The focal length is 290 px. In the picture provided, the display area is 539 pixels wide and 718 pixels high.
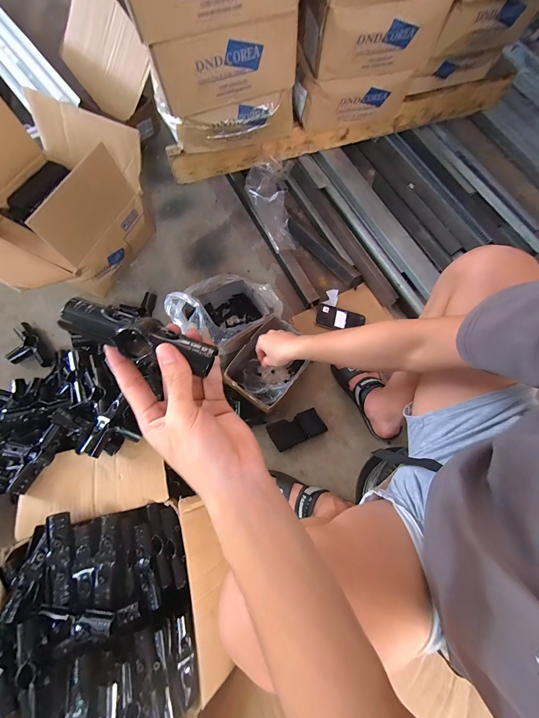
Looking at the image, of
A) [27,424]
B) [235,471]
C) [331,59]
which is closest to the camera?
[235,471]

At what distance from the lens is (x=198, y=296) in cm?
73.9

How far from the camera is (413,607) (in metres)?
0.335

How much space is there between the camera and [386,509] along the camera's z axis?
46.3 cm

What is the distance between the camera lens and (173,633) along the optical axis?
471mm

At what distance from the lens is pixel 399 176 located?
1.007m

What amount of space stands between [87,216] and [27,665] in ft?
2.773

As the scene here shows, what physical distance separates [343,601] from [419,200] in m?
1.119

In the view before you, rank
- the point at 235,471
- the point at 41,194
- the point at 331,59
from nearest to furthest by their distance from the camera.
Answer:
1. the point at 235,471
2. the point at 331,59
3. the point at 41,194

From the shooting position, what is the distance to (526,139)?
1.154 metres

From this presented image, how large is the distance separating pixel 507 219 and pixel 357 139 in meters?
0.563

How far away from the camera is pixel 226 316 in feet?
2.694

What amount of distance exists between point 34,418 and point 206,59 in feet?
2.779

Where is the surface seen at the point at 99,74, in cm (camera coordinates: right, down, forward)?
(-55.1, -92.4, 93.1)

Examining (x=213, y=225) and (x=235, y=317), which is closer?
(x=235, y=317)

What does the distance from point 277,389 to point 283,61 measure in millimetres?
778

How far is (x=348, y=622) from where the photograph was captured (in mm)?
226

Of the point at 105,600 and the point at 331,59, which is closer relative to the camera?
the point at 105,600

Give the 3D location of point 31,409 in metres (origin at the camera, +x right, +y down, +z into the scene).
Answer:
(-0.491, 0.104, 0.593)

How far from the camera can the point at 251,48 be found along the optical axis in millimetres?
632

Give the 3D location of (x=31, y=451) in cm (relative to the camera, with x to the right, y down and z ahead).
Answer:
(-45.1, 17.5, 54.3)

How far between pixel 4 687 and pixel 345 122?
4.694 feet

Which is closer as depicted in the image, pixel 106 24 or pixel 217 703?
pixel 217 703
